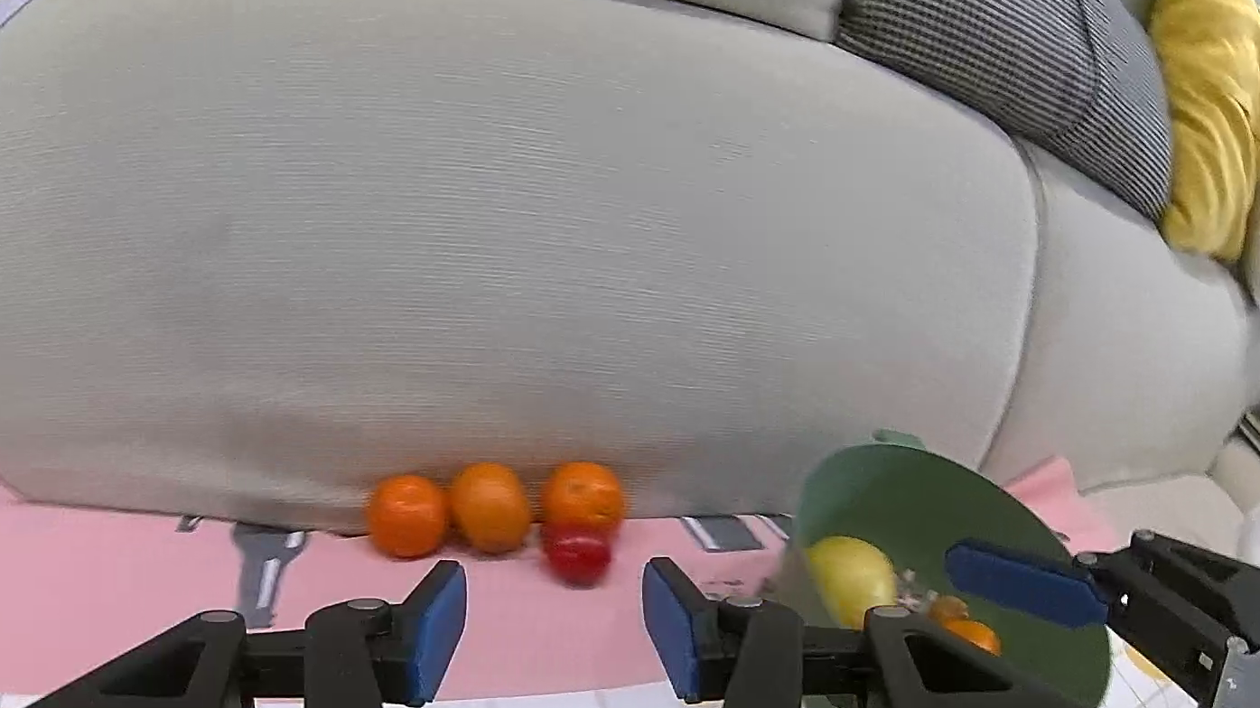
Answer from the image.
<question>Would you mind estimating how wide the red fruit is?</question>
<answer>The real width of the red fruit is roughly 31 millimeters.</answer>
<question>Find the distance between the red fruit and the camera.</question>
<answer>The red fruit is at a depth of 314 millimeters.</answer>
